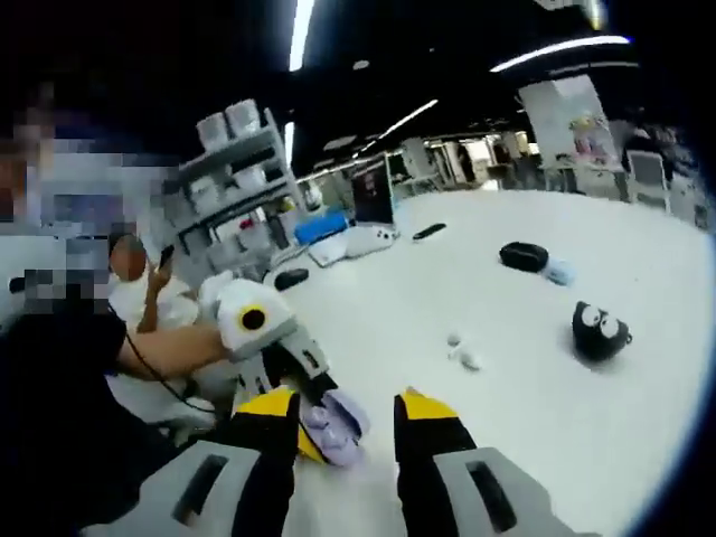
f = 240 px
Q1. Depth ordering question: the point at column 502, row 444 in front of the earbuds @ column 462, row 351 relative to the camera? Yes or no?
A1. yes

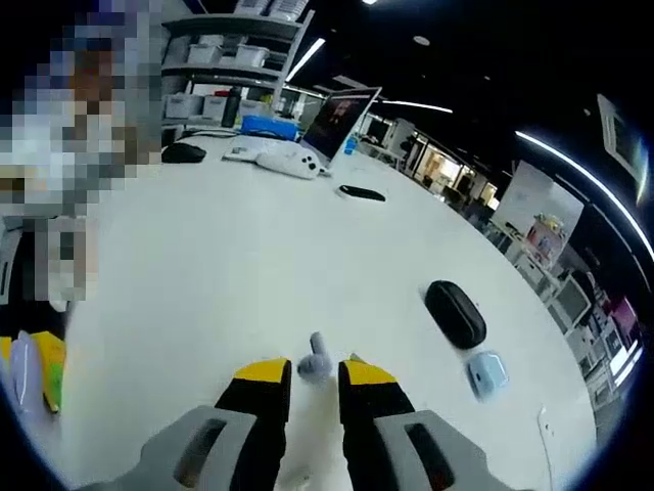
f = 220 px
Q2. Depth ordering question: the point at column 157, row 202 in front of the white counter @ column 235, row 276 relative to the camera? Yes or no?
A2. no

